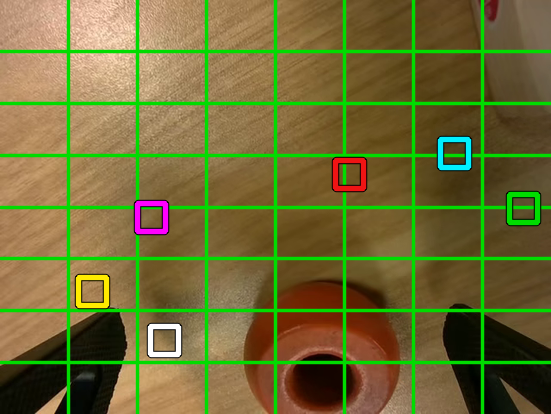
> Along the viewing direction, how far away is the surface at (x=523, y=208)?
94 millimeters.
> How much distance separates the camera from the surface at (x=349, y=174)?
93 millimeters.
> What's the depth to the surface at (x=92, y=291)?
107 millimeters.
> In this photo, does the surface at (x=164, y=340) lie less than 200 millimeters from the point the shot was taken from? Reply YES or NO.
YES.
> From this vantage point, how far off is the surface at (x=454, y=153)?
90 millimeters.
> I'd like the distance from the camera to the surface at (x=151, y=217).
99 millimeters.
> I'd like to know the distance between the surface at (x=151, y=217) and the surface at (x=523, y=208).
106 millimeters.
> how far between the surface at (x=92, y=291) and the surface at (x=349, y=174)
88 millimeters.
